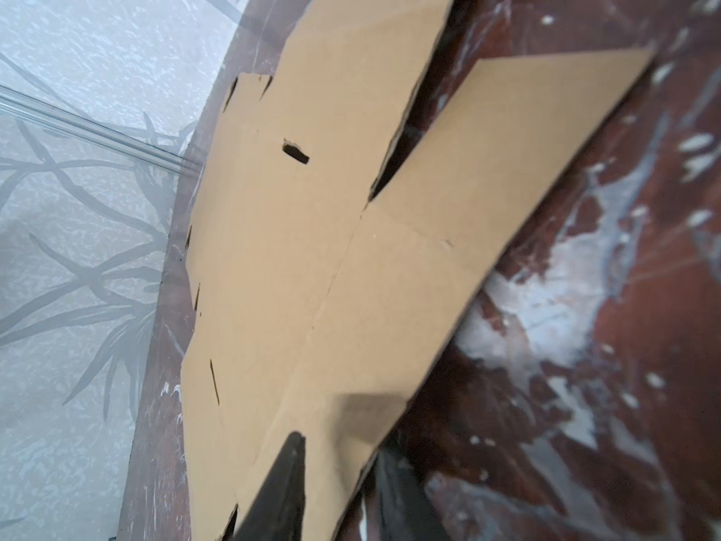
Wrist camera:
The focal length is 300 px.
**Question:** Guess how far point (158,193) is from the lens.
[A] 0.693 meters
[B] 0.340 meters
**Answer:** A

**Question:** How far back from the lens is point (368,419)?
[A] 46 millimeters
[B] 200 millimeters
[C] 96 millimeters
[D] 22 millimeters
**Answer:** C

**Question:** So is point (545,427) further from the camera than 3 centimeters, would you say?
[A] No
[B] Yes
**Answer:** B

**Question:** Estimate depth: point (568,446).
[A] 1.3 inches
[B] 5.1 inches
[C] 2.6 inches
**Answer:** C

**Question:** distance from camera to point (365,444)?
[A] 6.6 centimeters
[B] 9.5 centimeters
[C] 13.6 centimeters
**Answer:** B

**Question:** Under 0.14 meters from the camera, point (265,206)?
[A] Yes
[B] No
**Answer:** B

